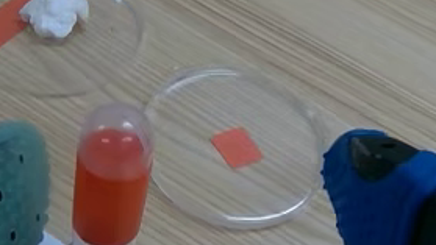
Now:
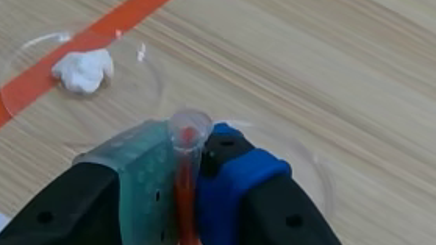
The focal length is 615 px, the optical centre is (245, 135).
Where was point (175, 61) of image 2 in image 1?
[158, 4]
